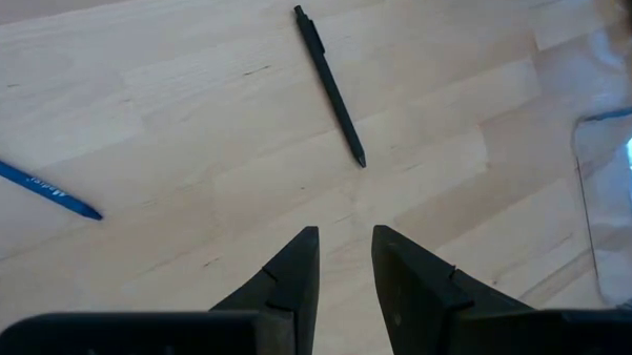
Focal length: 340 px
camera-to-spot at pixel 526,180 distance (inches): 14.6
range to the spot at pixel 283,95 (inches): 11.1
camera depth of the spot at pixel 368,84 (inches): 12.2
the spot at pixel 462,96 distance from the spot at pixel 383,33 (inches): 4.1
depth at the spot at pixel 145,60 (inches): 9.8
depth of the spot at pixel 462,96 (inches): 13.6
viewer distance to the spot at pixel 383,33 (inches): 12.5
